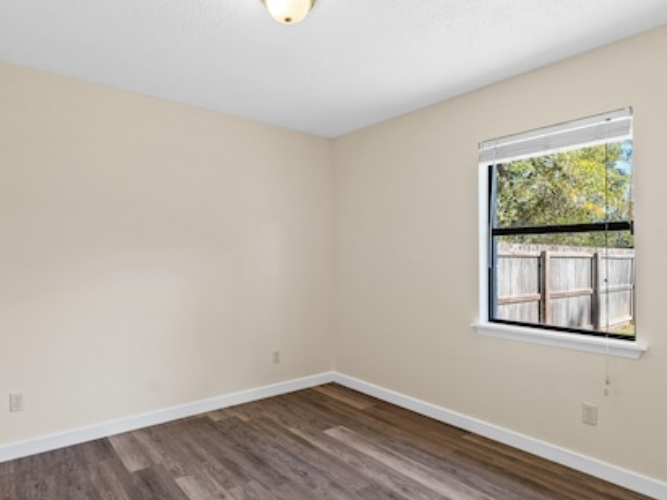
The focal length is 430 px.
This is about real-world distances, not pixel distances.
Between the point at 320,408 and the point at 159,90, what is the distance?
9.38 ft

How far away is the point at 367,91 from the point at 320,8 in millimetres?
1125

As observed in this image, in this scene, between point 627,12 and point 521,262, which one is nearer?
point 627,12

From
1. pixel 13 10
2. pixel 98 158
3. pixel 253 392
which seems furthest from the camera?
pixel 253 392

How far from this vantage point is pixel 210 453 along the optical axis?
9.13 ft

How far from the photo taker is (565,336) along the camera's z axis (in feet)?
8.85

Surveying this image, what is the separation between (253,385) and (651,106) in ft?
11.4

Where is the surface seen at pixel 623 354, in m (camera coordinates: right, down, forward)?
(1.62, 0.59, 2.46)

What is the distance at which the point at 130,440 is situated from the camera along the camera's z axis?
295cm

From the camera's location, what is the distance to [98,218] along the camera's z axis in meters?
3.01

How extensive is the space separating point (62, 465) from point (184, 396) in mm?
955

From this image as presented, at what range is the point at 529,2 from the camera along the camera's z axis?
6.96 feet

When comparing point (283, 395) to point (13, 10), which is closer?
point (13, 10)

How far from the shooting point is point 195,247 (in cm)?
350

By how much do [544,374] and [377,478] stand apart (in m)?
1.26

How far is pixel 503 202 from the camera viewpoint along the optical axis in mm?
3197

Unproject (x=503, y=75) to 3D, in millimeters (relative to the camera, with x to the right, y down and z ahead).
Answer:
(1148, -1184, 2953)

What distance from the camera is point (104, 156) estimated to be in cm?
304

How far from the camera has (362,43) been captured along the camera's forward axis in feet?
8.22

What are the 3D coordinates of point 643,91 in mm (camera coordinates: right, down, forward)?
(1681, -861, 2401)

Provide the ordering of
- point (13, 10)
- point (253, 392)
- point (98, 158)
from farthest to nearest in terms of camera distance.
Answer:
point (253, 392) > point (98, 158) > point (13, 10)

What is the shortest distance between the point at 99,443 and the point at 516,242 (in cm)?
327
